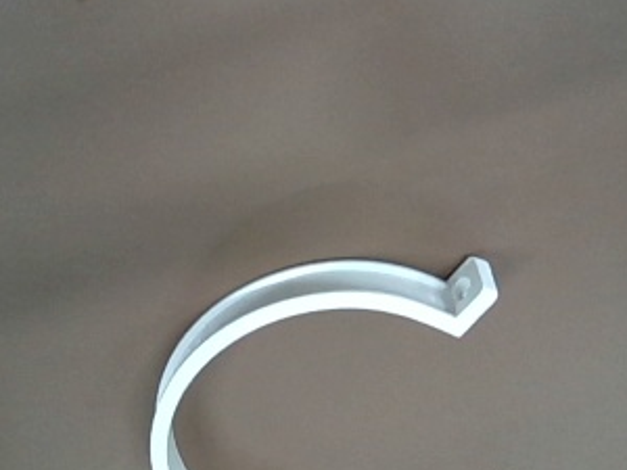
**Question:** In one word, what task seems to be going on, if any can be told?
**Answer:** Unclear

**Question:** Can you estimate how far the curved white plastic clip at <197, 347> is from pixel <153, 118>?
**Answer:** 9.2 centimeters

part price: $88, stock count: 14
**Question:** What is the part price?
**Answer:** The part price is $88.

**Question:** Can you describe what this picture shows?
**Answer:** A curved white bracket-like piece with a hole in its bent end lies on a plain brownish surface, partly cut off by the bottom of the frame.

**Question:** What's the spatial distance between pixel <111, 404> and pixel <481, 105>?
**Answer:** 20.1 centimeters

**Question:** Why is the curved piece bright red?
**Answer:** It isn't red; it's white.

